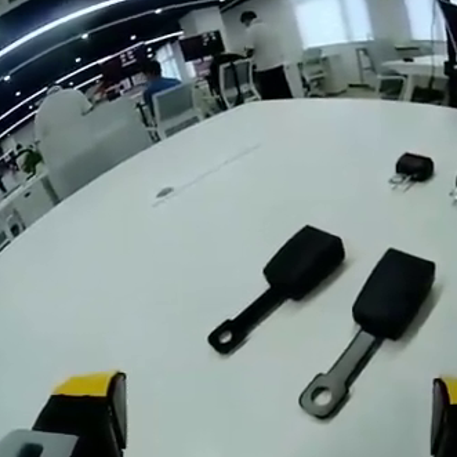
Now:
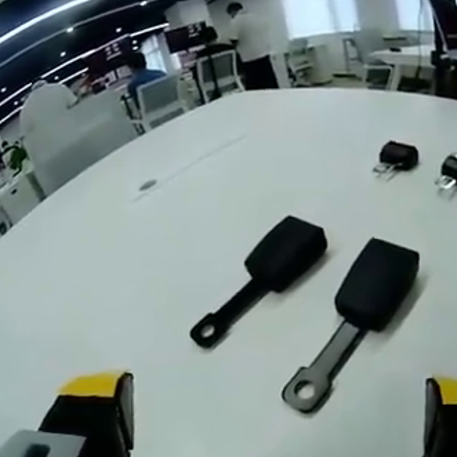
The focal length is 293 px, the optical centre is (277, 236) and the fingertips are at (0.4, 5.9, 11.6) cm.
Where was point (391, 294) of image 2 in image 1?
[408, 303]
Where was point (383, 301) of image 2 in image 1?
[399, 310]
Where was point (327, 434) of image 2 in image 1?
[343, 439]
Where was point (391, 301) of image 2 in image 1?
[407, 310]
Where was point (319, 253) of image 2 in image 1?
[337, 262]
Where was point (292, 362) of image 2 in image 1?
[308, 369]
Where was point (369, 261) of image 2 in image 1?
[386, 271]
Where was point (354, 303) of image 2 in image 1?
[371, 311]
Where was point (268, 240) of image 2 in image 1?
[286, 249]
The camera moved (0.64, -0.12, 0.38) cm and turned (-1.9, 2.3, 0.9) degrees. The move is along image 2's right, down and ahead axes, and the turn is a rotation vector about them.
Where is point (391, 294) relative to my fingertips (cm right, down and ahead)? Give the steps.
In image 1: (408, 303)
Lens distortion: too large to triangulate
Estimated depth ≈ 20.8 cm
Right of the camera ≈ 8.7 cm
Down from the camera ≈ 4.4 cm
From the fingertips = (right, down, depth) - fingertips = (8.7, 4.4, 20.8) - (0.4, 5.9, 11.6) = (8.3, -1.5, 9.2) cm
Between the fingers? no
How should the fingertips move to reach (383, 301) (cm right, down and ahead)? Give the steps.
In image 1: (399, 310)
Lens distortion: too large to triangulate
Estimated depth ≈ 20.7 cm
Right of the camera ≈ 8.0 cm
Down from the camera ≈ 4.9 cm
From the fingertips = (right, down, depth) - fingertips = (8.0, 4.9, 20.7) - (0.4, 5.9, 11.6) = (7.6, -1.0, 9.1) cm
Between the fingers? no
